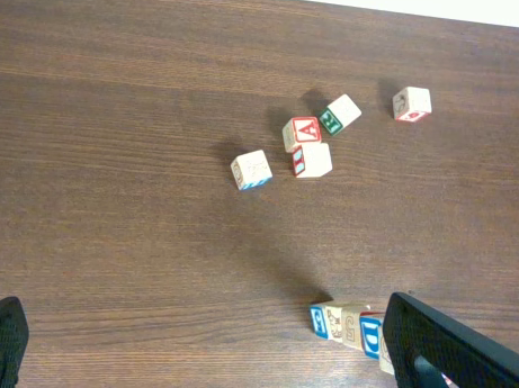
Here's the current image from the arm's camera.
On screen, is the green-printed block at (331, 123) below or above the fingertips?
Above
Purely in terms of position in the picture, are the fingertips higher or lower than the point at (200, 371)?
Higher
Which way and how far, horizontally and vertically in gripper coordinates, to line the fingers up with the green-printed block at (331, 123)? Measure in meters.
0.142 m right and 0.048 m down
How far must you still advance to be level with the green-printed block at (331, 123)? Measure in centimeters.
Approximately 34.1 cm
